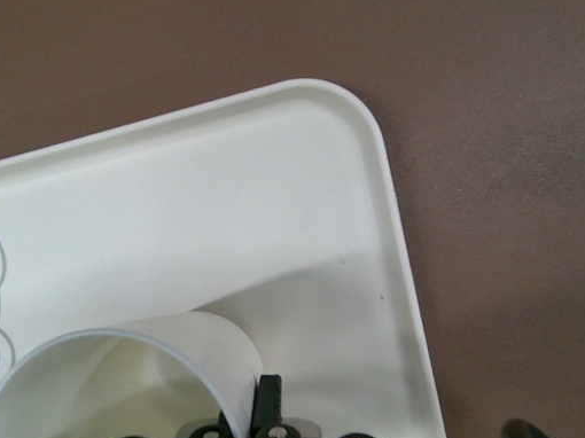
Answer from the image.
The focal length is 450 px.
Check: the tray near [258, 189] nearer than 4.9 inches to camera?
no
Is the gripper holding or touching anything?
The black gripper parts appear to be at the side of the pale cup, seemingly touching or gripping it.
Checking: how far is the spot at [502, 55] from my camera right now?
About 7.1 inches.
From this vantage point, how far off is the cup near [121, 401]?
Close to 7.0 inches.
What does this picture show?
A close view of a white tray with rounded corners on a brown surface, with a pale cup and black gripper parts near the bottom edge.
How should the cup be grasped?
Gently, by its rim or side
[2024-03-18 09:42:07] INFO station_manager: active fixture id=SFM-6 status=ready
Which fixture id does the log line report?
SFM-6
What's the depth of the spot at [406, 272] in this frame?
It's 6.9 inches away.
